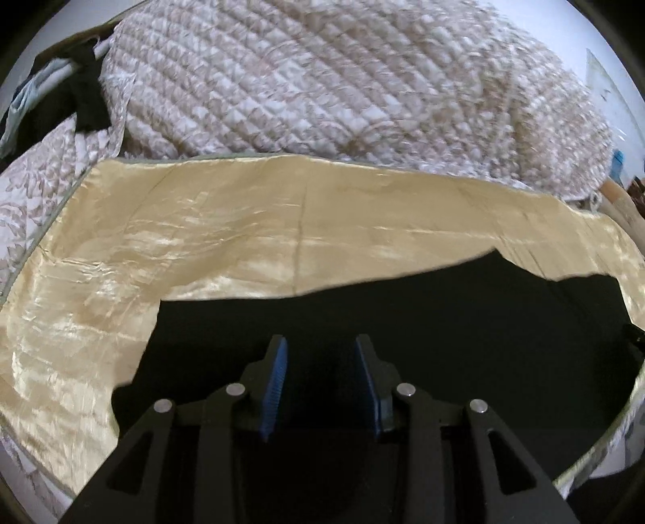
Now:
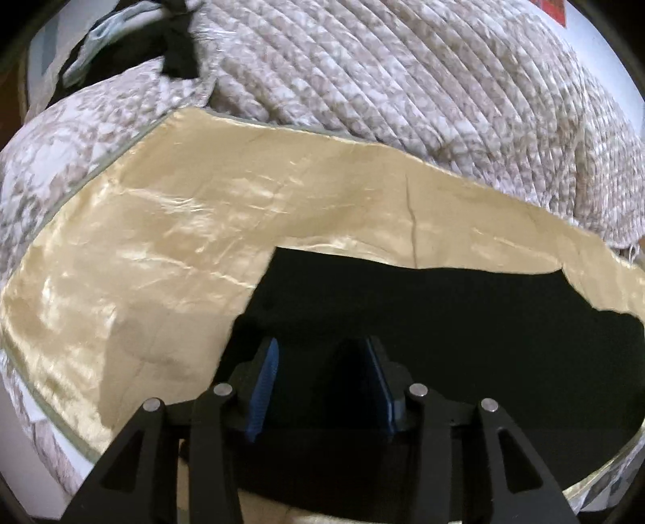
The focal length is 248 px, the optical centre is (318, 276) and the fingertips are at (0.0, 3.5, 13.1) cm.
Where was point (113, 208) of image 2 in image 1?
[49, 281]
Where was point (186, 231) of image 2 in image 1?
[99, 296]
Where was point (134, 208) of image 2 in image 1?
[63, 279]
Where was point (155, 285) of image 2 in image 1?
[79, 352]
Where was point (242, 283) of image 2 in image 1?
[137, 340]
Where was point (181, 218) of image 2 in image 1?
[96, 284]
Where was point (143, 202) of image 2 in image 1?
[70, 272]
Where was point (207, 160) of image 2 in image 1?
[118, 216]
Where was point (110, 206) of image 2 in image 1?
[47, 280]
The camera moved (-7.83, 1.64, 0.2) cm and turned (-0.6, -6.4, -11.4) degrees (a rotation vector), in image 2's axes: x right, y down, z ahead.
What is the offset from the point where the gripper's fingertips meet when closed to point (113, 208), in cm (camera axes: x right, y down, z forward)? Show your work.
Match in image 1: (49, 281)
Lens distortion: too large to triangulate
Estimated depth: about 19.1 cm
Right of the camera: about -22.1 cm
Down from the camera: about -7.4 cm
From the fingertips = (right, down, depth) - fingertips = (-22.1, -7.4, 19.1) - (0.0, 3.5, 13.1) = (-22.1, -10.9, 6.0) cm
Is that point where the fingertips would close? no
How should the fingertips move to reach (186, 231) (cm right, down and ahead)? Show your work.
Match in image 1: (99, 296)
Lens distortion: too large to triangulate
Estimated depth: about 18.9 cm
Right of the camera: about -11.4 cm
Down from the camera: about -3.9 cm
From the fingertips = (right, down, depth) - fingertips = (-11.4, -3.9, 18.9) - (0.0, 3.5, 13.1) = (-11.4, -7.4, 5.8) cm
Is that point where the fingertips would close? no
